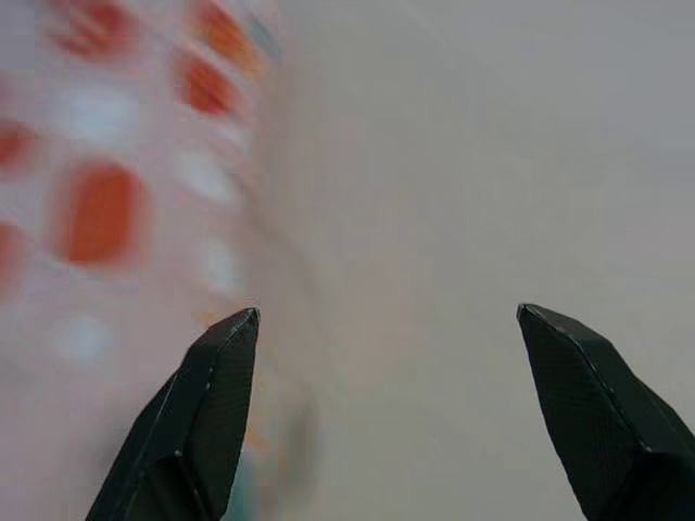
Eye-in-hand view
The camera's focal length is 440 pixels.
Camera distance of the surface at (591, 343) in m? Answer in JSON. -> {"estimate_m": 0.085}
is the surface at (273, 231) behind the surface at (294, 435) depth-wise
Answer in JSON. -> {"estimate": true}
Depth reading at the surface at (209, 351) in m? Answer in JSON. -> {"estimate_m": 0.083}
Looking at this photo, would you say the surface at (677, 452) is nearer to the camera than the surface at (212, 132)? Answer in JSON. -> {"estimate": true}
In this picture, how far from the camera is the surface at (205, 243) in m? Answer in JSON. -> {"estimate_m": 0.292}
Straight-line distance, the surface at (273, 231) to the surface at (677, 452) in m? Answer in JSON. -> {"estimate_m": 0.367}
